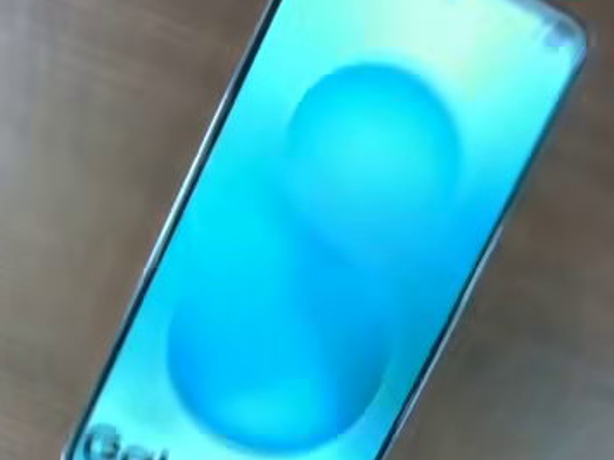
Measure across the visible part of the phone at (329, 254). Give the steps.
Actual span ~ 7.1 cm
Endpoints: (184, 186), (456, 314)
Span in the image = sqrt((456 - 184)**2 + (314 - 186)**2) = 301 px
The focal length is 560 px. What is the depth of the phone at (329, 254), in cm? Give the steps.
Depth = focal length * actual span / span in the image = 560 * 7.1 / 301 = 13.2 cm
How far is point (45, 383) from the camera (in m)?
0.135
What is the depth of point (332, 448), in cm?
13.5
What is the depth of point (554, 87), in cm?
12.6
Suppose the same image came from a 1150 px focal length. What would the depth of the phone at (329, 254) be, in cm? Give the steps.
Depth = focal length * actual span / span in the image = 1150 * 7.1 / 301 = 27.1 cm
